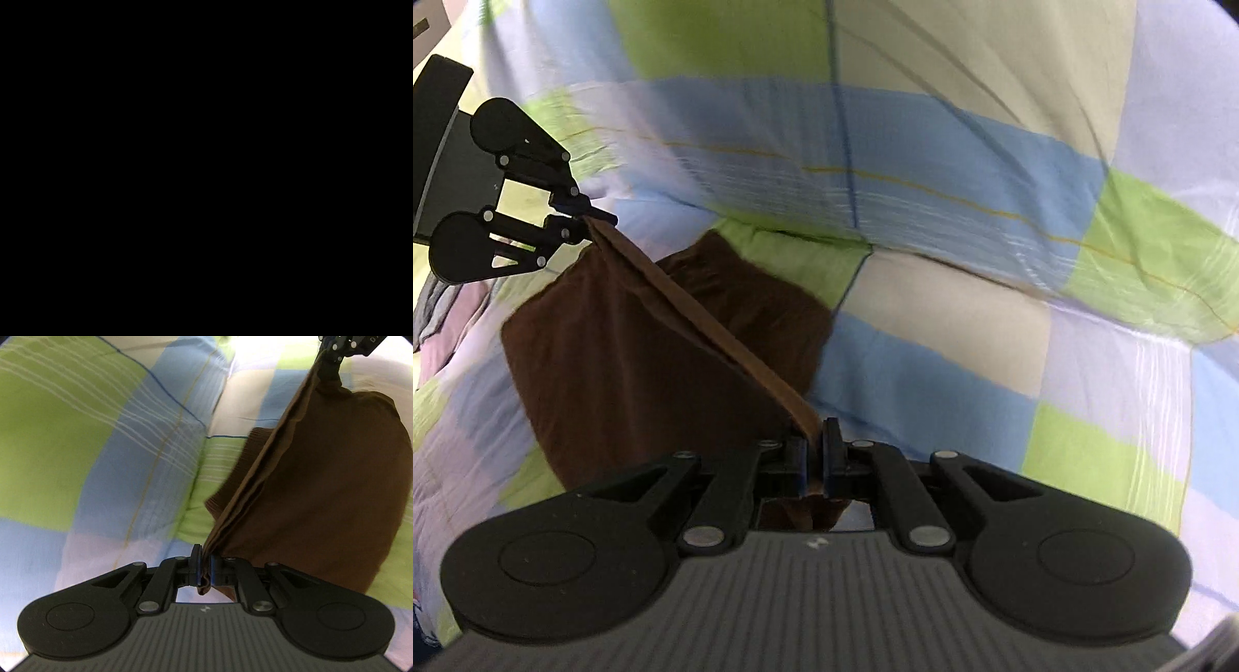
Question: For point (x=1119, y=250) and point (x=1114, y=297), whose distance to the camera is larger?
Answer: I think point (x=1114, y=297).

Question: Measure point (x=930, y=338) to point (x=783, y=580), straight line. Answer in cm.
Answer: Straight line: 25.5 cm.

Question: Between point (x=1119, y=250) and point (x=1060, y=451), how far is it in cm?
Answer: Roughly 15.2 cm.

